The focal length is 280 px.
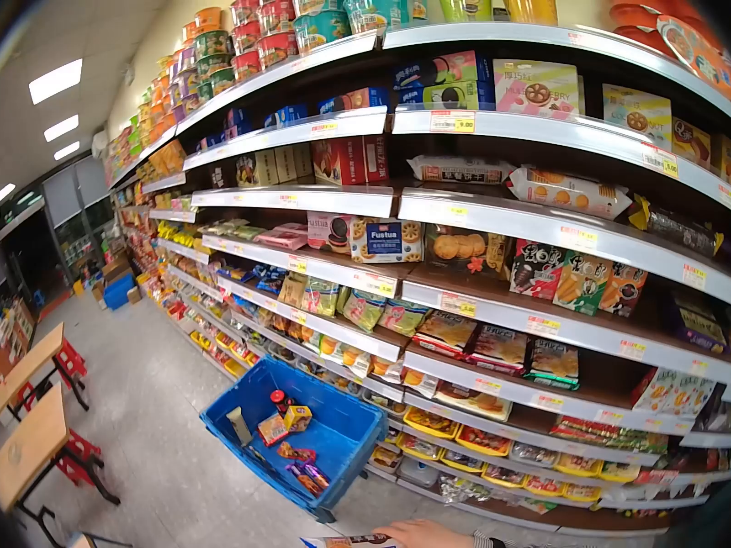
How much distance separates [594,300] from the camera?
0.384 meters

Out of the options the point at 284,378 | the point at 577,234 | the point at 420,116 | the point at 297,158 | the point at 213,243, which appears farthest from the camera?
the point at 284,378

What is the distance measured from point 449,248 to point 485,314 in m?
0.161

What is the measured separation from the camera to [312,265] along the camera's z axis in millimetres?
693

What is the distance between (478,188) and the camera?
54.4cm

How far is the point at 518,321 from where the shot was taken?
451 mm

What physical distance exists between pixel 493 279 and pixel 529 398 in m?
0.285

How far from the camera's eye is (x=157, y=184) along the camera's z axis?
1.088 m

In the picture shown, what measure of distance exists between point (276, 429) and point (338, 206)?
95.7 cm

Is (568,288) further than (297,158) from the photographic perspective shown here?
No

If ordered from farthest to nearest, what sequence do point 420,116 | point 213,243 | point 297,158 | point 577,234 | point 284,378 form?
1. point 284,378
2. point 213,243
3. point 297,158
4. point 420,116
5. point 577,234

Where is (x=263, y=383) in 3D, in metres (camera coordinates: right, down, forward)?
(-0.433, 0.461, 1.073)

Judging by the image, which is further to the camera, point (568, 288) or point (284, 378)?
point (284, 378)

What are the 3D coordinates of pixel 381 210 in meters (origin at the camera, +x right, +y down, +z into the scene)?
(0.036, -0.138, 0.603)

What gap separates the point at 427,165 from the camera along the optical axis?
550mm

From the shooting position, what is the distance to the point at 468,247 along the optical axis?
542 millimetres

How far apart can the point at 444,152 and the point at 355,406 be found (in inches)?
32.86

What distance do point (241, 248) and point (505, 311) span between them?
0.779 meters

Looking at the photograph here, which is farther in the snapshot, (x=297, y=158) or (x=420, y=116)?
(x=297, y=158)

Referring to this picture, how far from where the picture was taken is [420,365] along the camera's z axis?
0.650m

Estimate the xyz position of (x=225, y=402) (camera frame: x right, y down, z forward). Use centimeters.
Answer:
(-55.1, 50.2, 92.1)

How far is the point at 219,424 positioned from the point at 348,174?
1002 mm

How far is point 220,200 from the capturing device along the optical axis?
2.697 feet
